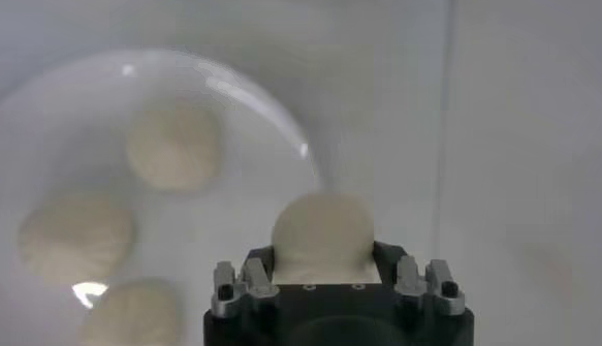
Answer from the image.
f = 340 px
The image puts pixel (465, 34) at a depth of 43 cm.
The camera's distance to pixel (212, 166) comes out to 34 cm.
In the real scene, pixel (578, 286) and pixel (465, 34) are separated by 31 cm, point to point.
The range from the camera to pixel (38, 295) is 29 cm.
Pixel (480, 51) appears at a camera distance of 40 cm.
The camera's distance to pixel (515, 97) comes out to 35 cm.
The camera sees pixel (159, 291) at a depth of 32 cm.
